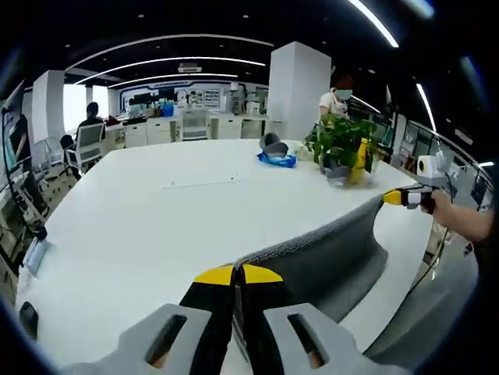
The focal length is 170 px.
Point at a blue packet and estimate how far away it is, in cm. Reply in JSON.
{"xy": [288, 162], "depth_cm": 70.2}
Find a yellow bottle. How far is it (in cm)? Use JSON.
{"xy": [357, 171], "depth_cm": 58.0}
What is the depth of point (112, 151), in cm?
80.4
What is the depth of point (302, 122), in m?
3.072
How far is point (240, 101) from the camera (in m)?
3.264
